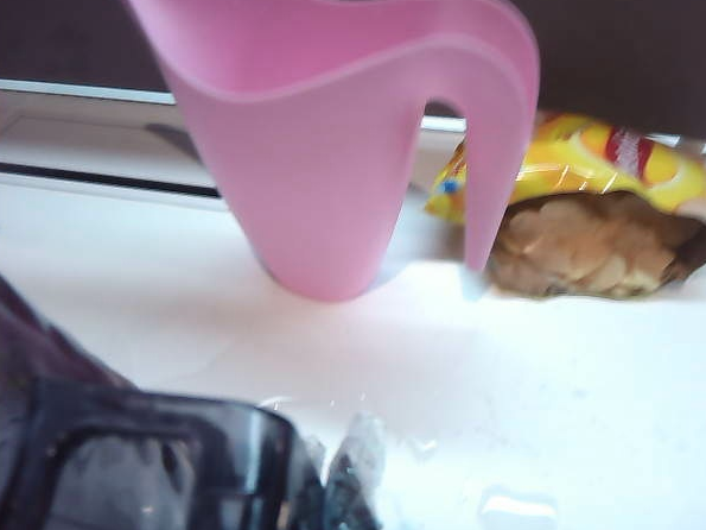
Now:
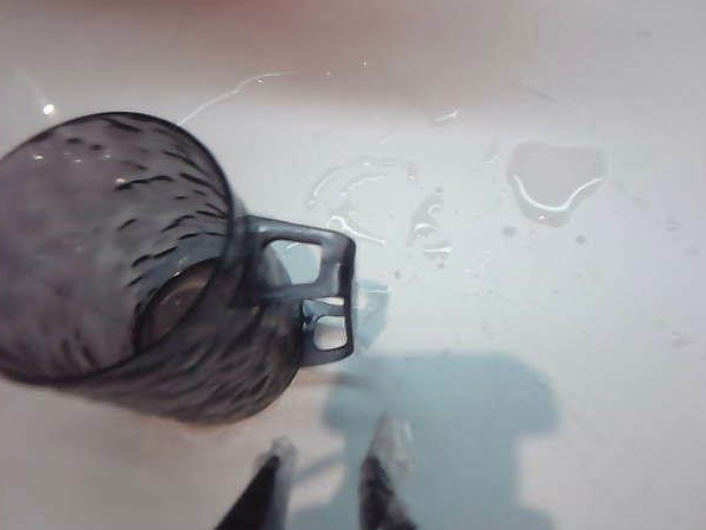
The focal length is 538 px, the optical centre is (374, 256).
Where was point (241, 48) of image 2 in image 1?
[263, 375]
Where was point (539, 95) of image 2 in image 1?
[501, 440]
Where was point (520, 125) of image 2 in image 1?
[486, 468]
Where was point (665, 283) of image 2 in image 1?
out of view
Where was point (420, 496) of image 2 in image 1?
out of view
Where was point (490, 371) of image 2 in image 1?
out of view
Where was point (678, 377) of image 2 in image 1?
out of view
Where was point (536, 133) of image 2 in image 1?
[500, 477]
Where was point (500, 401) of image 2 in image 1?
out of view
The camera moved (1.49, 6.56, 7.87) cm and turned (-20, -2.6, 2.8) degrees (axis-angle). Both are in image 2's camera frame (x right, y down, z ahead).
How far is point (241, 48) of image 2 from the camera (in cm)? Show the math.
Same point in image 1: (263, 375)
Lens distortion: small
Corrected for the turn = (263, 375) rotated by (20, 2.6, -2.8) degrees = (291, 189)
Disparity in y = 189 − 48 = 141 px
Pixels from centre = 189 − 256 = -67 px
Depth = (focal length × move down − pixels from centre × move ahead) ÷ disparity = (538 × 6.56 − (-67) × 7.87) ÷ 141 = (3529.28 − (-527.29)) ÷ 141 = 4056.57 ÷ 141 = 28.8 cm
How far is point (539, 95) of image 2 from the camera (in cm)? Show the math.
Same point in image 1: (501, 440)
Lens distortion: small
Corrected for the turn = (501, 440) rotated by (20, 2.6, -2.8) degrees = (524, 240)
Disparity in y = 240 − 95 = 145 px
Pixels from centre = 240 − 256 = -16 px
Depth = (focal length × move down − pixels from centre × move ahead) ÷ disparity = (538 × 6.56 − (-16) × 7.87) ÷ 145 = (3529.28 − (-125.92)) ÷ 145 = 3655.2 ÷ 145 = 25.2 cm
